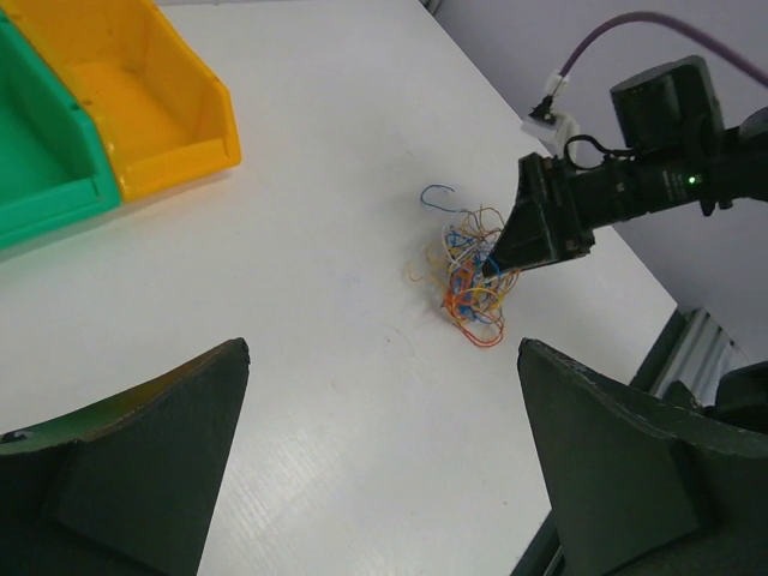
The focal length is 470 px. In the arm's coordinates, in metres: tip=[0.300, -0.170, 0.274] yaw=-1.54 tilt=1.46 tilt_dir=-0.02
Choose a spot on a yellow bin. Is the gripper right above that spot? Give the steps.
Yellow bin: pixel (156, 102)
Going straight down, the gripper lands at: (225, 487)
Error right in the image: about -0.135 m
Error up in the image: about 0.349 m
Image right, in the arm's axes = (cos(yaw), sin(yaw)) = (cos(-1.54), sin(-1.54)) = (0.031, -1.000)
Image up, in the arm's axes = (-sin(yaw), cos(yaw)) = (1.000, 0.031)
Move = error right * image right + error up * image up = -0.135 * (0.031, -1.000) + 0.349 * (1.000, 0.031) = (0.345, 0.146) m
Target = tip + move = (0.300, -0.170) + (0.345, 0.146) = (0.645, -0.024) m
Length of the move = sqrt(0.345^2 + 0.146^2) = 0.375 m
Lined up (within 0.02 m)? 0.375 >= 0.02, so no
